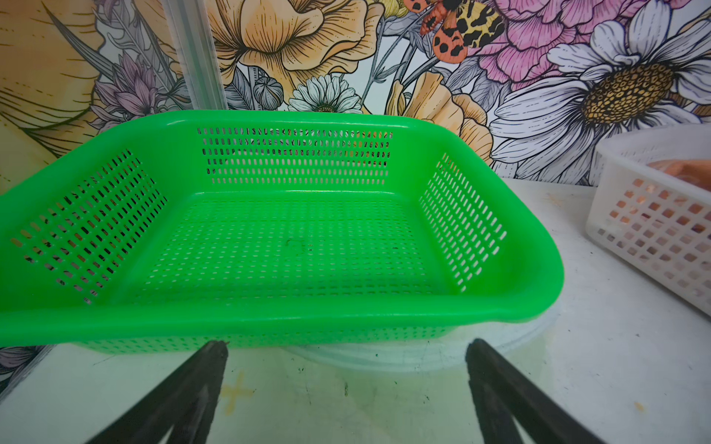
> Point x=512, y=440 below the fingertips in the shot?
Yes
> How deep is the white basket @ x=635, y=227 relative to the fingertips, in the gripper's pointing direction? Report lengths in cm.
16.5 cm
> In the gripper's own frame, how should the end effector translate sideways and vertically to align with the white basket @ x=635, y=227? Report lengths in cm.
Right by 31.0 cm, down by 4.3 cm
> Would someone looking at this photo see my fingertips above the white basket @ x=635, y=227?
No
